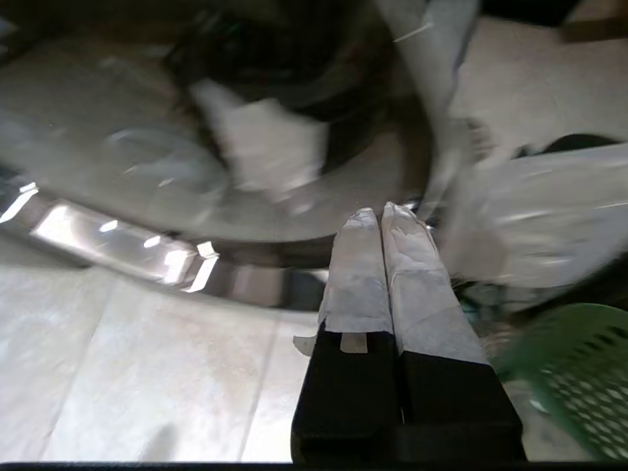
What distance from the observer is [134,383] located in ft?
2.442

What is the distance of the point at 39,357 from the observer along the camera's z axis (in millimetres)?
799

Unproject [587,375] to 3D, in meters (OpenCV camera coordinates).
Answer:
(0.317, 0.162, 0.463)

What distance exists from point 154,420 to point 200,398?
0.274 feet

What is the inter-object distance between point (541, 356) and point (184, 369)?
1.843 feet

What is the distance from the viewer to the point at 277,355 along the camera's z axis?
2.350 ft

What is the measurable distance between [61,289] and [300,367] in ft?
1.642

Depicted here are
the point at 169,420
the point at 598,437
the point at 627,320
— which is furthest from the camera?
the point at 169,420

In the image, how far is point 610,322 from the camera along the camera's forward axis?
1.242 feet

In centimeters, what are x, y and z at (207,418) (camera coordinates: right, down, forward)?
(-17.2, 29.8, 69.7)

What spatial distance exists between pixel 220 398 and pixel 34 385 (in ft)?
1.144

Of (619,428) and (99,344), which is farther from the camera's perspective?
(99,344)

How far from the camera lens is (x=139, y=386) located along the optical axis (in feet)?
2.429

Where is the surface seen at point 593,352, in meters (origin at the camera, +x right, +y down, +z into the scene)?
(0.299, 0.125, 0.427)

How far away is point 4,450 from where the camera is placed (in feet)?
2.429

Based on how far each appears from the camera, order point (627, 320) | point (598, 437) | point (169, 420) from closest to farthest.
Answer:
point (627, 320), point (598, 437), point (169, 420)

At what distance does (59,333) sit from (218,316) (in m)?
0.306

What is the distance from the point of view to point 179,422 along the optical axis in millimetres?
703

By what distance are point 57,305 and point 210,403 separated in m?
0.372

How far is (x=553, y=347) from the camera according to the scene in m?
0.480

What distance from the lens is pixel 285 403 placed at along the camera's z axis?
0.681m

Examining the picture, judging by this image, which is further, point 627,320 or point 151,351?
point 151,351
